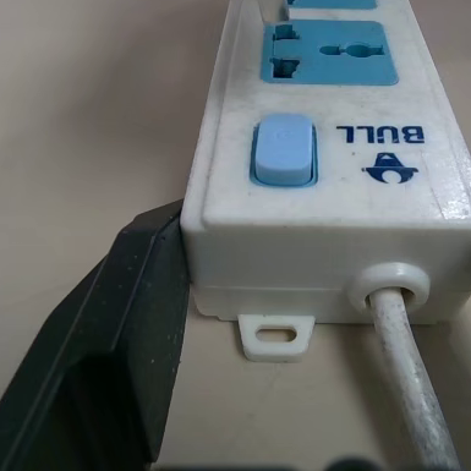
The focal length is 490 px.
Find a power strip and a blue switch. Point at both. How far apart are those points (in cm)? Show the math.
Power strip: pixel (335, 190), depth ≈ 9.0 cm
Blue switch: pixel (284, 152), depth ≈ 9.1 cm
Offset across the image ≈ 1.2 cm
Depth offset = 9.1 - 9.0 = 0.1 cm
Total distance = √(offset across the image² + depth offset²) = √(1.2² + 0.1²) = 1.2 cm
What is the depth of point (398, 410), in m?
0.09
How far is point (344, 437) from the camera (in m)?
0.09
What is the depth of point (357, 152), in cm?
9.7
